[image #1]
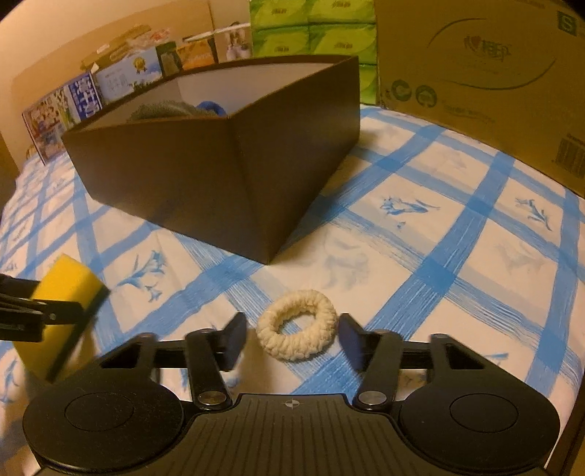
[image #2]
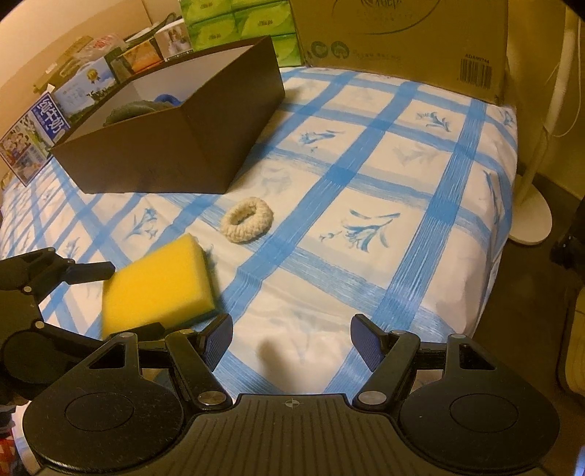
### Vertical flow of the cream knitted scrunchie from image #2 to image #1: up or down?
down

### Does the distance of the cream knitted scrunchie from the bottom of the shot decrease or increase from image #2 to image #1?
decrease

